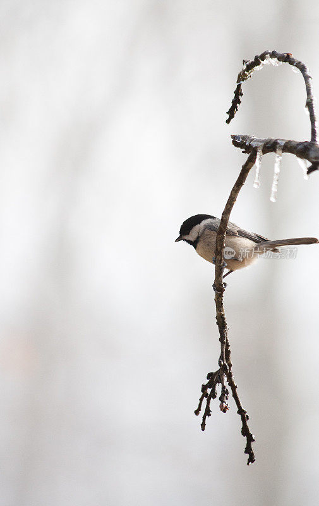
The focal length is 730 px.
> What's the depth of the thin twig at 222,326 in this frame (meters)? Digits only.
0.607
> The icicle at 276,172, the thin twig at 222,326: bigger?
thin twig
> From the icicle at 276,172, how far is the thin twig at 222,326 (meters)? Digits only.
0.134
